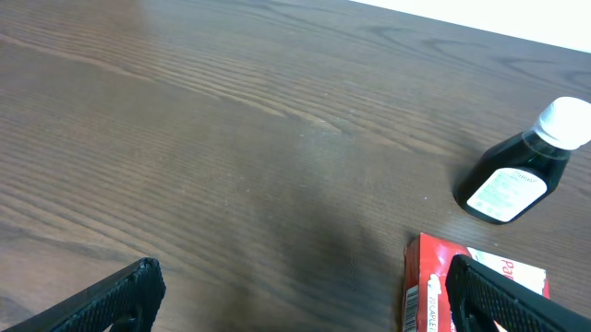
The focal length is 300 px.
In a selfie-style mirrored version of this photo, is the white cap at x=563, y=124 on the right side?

no

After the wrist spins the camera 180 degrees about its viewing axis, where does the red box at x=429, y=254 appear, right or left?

left

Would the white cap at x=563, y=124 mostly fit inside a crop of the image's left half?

no

